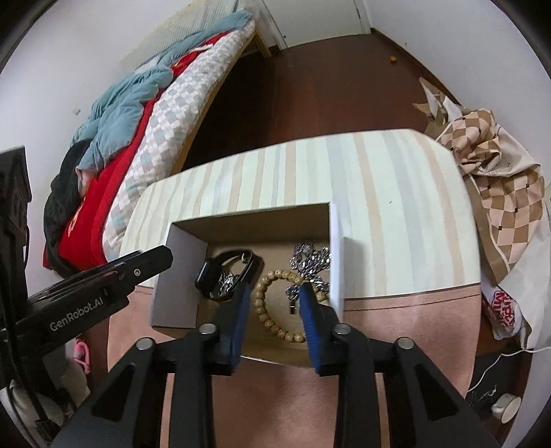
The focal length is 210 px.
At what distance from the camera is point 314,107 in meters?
0.98

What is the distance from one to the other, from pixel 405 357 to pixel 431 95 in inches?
31.60

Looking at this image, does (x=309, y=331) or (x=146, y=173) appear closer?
(x=309, y=331)

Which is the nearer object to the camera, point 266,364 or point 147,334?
point 266,364

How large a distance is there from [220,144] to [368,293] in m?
1.19

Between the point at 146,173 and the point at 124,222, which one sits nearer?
the point at 124,222

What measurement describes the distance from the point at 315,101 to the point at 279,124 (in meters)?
0.26

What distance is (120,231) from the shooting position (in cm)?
40.1

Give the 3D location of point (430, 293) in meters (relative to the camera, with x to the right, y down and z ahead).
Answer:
(0.149, 0.056, 0.156)

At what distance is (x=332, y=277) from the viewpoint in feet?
0.44

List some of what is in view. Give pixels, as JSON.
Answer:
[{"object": "chain", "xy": [310, 262]}]

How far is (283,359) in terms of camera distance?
0.465ft

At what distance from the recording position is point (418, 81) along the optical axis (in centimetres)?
78.5

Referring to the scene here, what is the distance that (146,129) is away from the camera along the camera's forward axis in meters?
0.54

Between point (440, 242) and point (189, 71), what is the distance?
1.03m

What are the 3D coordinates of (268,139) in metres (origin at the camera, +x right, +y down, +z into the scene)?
(-0.030, -0.478, 0.999)

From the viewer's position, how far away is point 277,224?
0.658ft

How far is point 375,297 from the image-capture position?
0.588 ft
